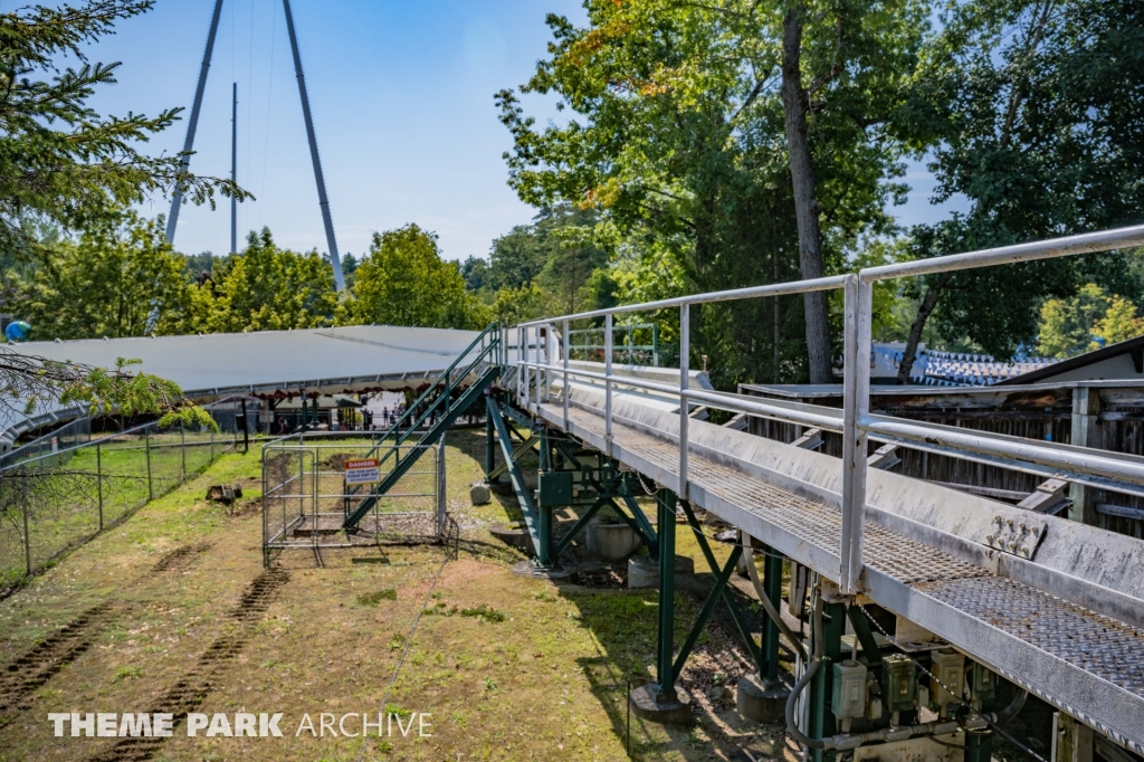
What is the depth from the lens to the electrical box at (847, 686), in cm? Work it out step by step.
Opposite edges: (850, 659), (847, 719)
True size across the view ≈ 29.6 cm
Apparent size = √((850 − 847)² + (719 − 659)²) = 60 px
Focal length ≈ 770 px
Distance = focal length × true size ÷ apparent size = 770 × 29.6 ÷ 60 = 379.9 cm
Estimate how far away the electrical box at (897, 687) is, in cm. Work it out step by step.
Opposite edges: (899, 653), (899, 711)
True size across the view ≈ 28.5 cm
Apparent size = 711 − 653 = 58 px
Distance = focal length × true size ÷ apparent size = 770 × 28.5 ÷ 58 = 378.4 cm
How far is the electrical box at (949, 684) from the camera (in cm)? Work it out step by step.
Opposite edges: (945, 650), (945, 717)
True size across the view ≈ 31.6 cm
Apparent size = 717 − 650 = 67 px
Distance = focal length × true size ÷ apparent size = 770 × 31.6 ÷ 67 = 363.2 cm
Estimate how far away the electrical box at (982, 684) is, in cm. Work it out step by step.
Opposite edges: (984, 666), (981, 711)
True size across the view ≈ 21.2 cm
Apparent size = √((984 − 981)² + (711 − 666)²) = 45 px
Distance = focal length × true size ÷ apparent size = 770 × 21.2 ÷ 45 = 362.8 cm
